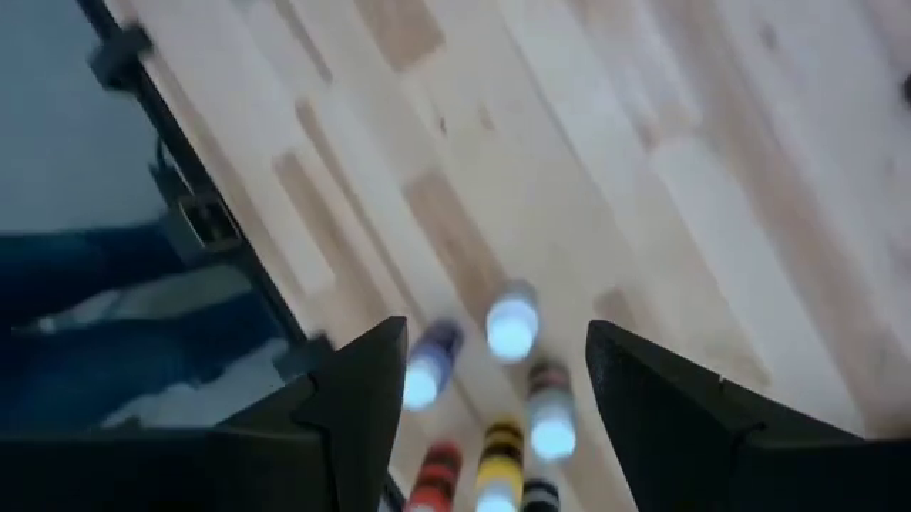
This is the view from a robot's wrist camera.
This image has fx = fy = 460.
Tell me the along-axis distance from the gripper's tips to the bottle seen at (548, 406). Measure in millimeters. 150 mm
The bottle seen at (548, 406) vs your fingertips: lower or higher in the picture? lower
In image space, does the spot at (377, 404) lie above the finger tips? no
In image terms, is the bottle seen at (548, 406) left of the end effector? no
